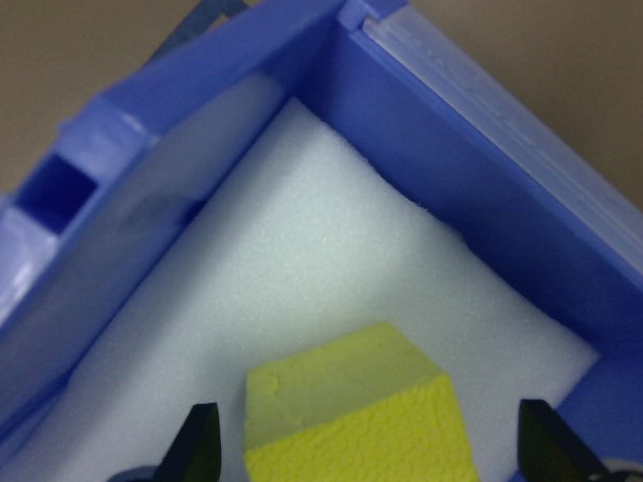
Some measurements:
Q1. How much greater is the camera distance to the spot at pixel 553,122 than to the spot at pixel 21,361? Answer in mm. A rough figure will do. Digits only.
A1. 127

Q2. Tell which is farther away: the spot at pixel 636,357 or the spot at pixel 560,213.
A2. spot at pixel 636,357

Q3. Depth reading at the spot at pixel 322,140? Answer in mm. A rough figure will do. Digits only.
A3. 183

Q4. Give me the depth of the spot at pixel 495,328. Answer in mm. A rough figure will do. Digits only.
A4. 198

Q5. Camera distance of the spot at pixel 114,406? Answer in mm. A rough figure will do. Digits only.
A5. 178

Q6. Quick check: how far is the spot at pixel 322,140 from the spot at pixel 21,361? Answer in mm. A rough figure will do. Digits only.
A6. 119

